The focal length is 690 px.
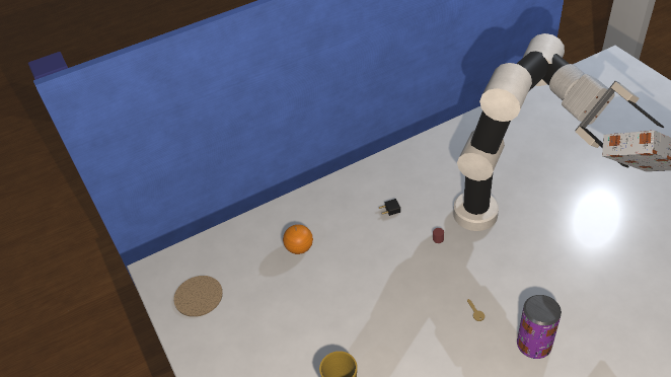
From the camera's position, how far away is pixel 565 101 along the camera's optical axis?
1.350 meters

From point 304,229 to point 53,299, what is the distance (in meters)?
1.409

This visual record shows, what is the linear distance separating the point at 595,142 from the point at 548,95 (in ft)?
1.800

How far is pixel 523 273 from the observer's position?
144.1 centimetres

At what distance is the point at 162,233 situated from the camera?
186.0cm

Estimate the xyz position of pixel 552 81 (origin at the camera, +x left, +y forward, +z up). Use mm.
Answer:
(-431, 1374, 212)

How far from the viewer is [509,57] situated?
2124mm

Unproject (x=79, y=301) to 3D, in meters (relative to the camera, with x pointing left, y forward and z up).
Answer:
(0.913, 2.481, -0.404)

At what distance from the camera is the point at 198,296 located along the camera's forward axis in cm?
146.6

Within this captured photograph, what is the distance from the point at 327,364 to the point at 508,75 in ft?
2.023

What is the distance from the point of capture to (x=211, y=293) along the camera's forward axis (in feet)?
4.818

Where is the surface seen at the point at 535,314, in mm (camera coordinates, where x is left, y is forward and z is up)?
(-356, 1228, -225)

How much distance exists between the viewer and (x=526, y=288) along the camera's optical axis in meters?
1.414

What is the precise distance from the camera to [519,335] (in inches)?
50.94

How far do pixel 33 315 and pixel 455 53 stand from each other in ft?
5.587

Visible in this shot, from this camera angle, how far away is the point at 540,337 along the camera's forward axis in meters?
1.245
